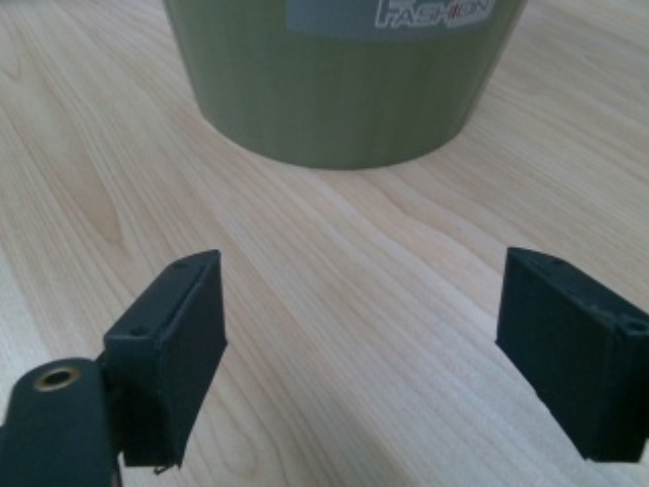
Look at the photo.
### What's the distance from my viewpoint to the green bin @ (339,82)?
In camera coordinates, the green bin @ (339,82) has a depth of 0.169m.

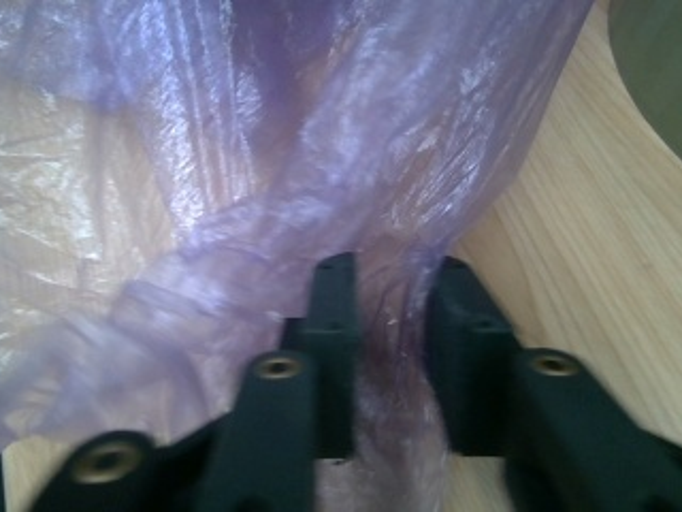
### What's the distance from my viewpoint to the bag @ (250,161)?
In camera coordinates, the bag @ (250,161) has a depth of 0.116m.

